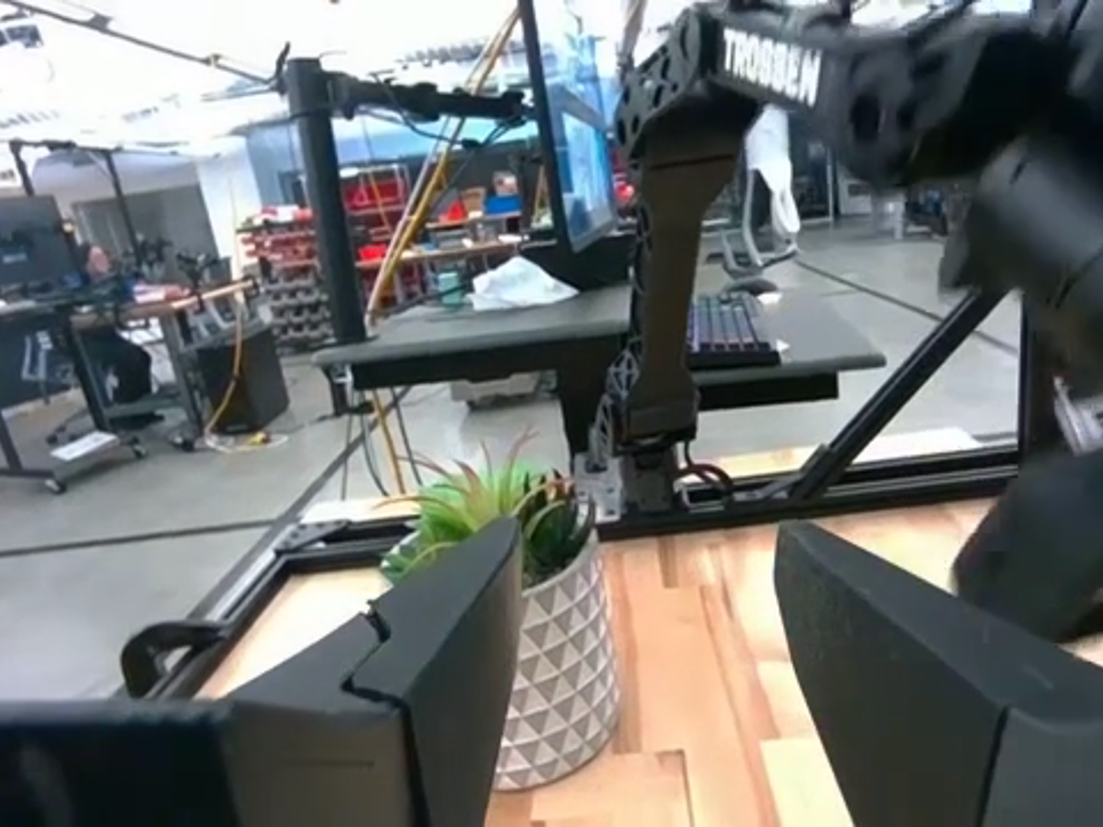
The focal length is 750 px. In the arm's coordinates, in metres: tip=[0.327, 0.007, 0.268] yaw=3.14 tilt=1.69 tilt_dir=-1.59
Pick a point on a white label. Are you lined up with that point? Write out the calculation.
White label: pixel (773, 65)
Where the gripper would land, going straight down: below the image
Gap right in the image ≈ 0.088 m
Gap up in the image ≈ 0.248 m
Image right, in the arm's axes = (cos(yaw), sin(yaw)) = (cos(3.14), sin(3.14)) = (-1.000, 0.002)
Image up, in the arm's axes = (-sin(yaw), cos(yaw)) = (-0.002, -1.000)
Move = gap right · image right + gap up · image up = 0.088 · (-1.000, 0.002) + 0.248 · (-0.002, -1.000) = (-0.088, -0.248) m
New position = tip + move = (0.327, 0.007) + (-0.088, -0.248) = (0.239, -0.241) m
Length of the move = √((-0.088)² + (-0.248)²) = 0.263 m
Lined up (within 0.02 m)? 0.263 ≥ 0.02, so no
